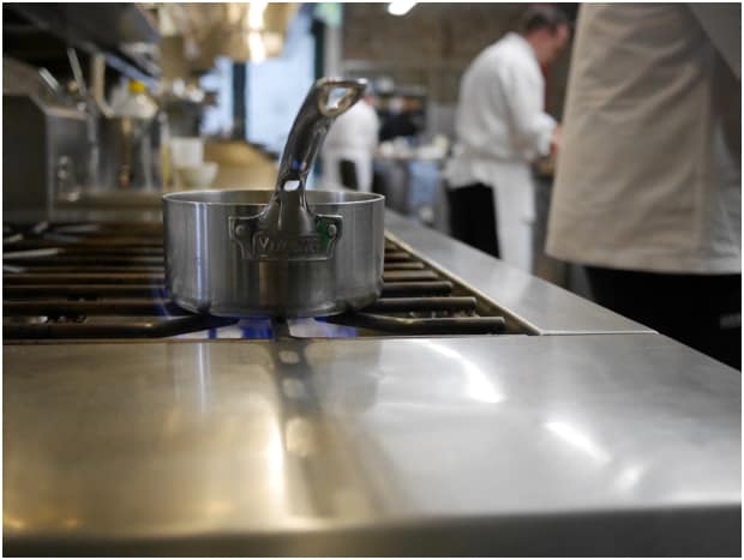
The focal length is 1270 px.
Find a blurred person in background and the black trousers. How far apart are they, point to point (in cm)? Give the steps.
Blurred person in background: pixel (655, 169), depth ≈ 302.6 cm
Black trousers: pixel (678, 307), depth ≈ 303.7 cm
Gap in the image plane ≈ 33.3 cm
Depth gap = 303.7 − 302.6 = 1.1 cm
Straight-line distance = √(gap in the image plane² + depth gap²) = √(33.3² + 1.1²) = 33.3 cm
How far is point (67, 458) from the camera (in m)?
1.607
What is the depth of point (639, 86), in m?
3.028
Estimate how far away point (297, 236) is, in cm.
190.3
